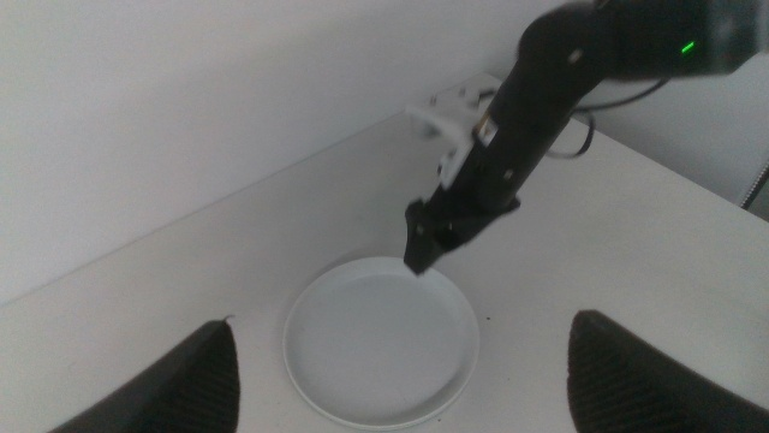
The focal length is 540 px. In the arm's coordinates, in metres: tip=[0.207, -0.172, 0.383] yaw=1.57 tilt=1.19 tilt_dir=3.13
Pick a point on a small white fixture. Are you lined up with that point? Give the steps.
Small white fixture: pixel (451, 120)
Where the gripper would land if it went straight down: below the picture
Error right in the picture ≈ 0.054 m
Error up in the picture ≈ 0.301 m
Picture right, in the arm's axes = (cos(yaw), sin(yaw)) = (cos(1.57), sin(1.57)) = (0.001, 1.000)
Picture up, in the arm's axes = (-sin(yaw), cos(yaw)) = (-1.000, 0.001)
Move = error right · picture right + error up · picture up = 0.054 · (0.001, 1.000) + 0.301 · (-1.000, 0.001) = (-0.301, 0.054) m
Goal = tip + move = (0.207, -0.172) + (-0.301, 0.054) = (-0.094, -0.118) m
Length of the move = √((-0.301)² + 0.054²) = 0.306 m
Lined up (within 0.02 m)? 0.306 ≥ 0.02, so no
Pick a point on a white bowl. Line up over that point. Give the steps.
White bowl: pixel (379, 343)
Where the gripper would land if it went straight down: below the picture
Error right in the picture ≈ -0.005 m
Error up in the picture ≈ 0.242 m
Picture right, in the arm's axes = (cos(yaw), sin(yaw)) = (cos(1.57), sin(1.57)) = (0.001, 1.000)
Picture up, in the arm's axes = (-sin(yaw), cos(yaw)) = (-1.000, 0.001)
Move = error right · picture right + error up · picture up = -0.005 · (0.001, 1.000) + 0.242 · (-1.000, 0.001) = (-0.242, -0.005) m
Goal = tip + move = (0.207, -0.172) + (-0.242, -0.005) = (-0.035, -0.177) m
Length of the move = √((-0.242)² + (-0.005)²) = 0.242 m
Lined up to begin with (within 0.02 m)? 0.242 ≥ 0.02, so no
